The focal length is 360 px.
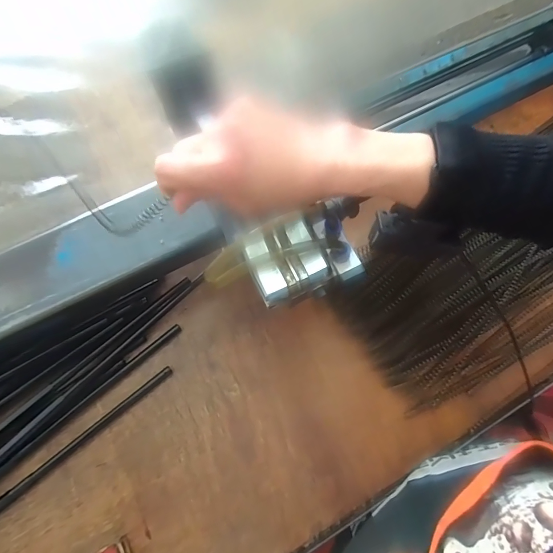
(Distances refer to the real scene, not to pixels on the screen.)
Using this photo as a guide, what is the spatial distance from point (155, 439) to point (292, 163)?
31.0 centimetres

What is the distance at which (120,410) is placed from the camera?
1.283 feet

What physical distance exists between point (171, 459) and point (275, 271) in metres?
0.245

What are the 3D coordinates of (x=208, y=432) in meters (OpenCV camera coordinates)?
(-0.069, 0.162, 0.381)

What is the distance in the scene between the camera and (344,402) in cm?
38.6

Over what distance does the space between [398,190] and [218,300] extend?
0.241 m

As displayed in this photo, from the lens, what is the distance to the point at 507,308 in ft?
1.254

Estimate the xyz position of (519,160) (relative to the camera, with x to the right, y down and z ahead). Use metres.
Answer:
(0.161, -0.077, 0.224)

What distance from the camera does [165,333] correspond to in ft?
1.334

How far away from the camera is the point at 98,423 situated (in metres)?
0.390

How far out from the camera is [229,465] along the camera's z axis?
37.1 cm

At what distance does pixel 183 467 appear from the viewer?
0.371 metres

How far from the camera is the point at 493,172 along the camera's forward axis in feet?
0.746

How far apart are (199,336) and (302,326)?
0.115 metres

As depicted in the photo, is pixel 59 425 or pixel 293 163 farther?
pixel 59 425

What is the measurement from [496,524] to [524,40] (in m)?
0.529

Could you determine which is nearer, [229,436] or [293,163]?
[293,163]

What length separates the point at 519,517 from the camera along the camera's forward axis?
179 mm

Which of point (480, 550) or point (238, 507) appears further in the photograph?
point (238, 507)

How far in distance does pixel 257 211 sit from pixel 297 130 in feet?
0.203

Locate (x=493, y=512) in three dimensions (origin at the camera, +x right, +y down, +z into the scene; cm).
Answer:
(12.2, 13.2, 19.4)
